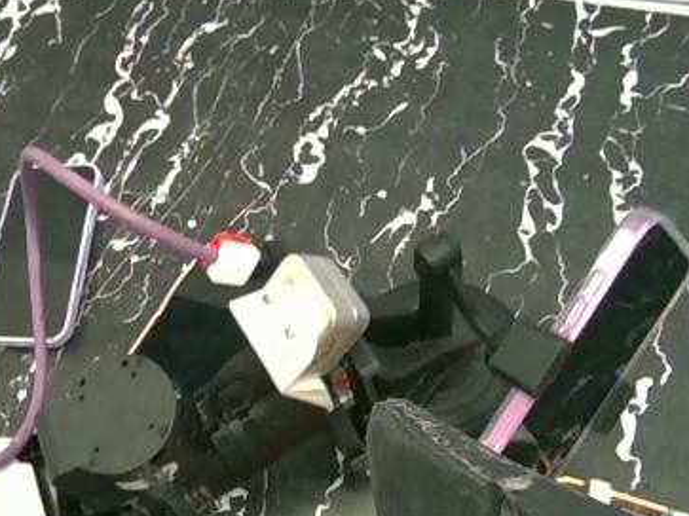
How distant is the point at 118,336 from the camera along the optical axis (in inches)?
22.01

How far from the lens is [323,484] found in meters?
0.501

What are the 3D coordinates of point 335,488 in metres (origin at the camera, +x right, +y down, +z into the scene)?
(-0.007, 0.140, 0.499)

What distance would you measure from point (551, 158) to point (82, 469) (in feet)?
1.280

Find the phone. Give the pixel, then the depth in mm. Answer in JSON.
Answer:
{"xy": [614, 319], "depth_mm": 371}

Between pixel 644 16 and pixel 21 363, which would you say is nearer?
pixel 21 363

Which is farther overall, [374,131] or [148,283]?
[374,131]

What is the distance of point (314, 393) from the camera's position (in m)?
0.380

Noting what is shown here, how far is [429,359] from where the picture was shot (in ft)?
1.407

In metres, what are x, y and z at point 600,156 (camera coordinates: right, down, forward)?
(0.165, -0.066, 0.596)

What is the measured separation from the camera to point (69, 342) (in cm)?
56.0

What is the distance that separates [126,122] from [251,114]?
0.103 meters

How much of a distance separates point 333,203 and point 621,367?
253mm

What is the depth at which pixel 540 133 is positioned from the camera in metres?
0.609

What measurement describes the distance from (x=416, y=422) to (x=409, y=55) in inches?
21.77

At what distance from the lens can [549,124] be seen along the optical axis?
0.611m

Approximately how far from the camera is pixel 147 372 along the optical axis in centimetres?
35.9

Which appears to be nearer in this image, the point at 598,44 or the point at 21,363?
the point at 21,363
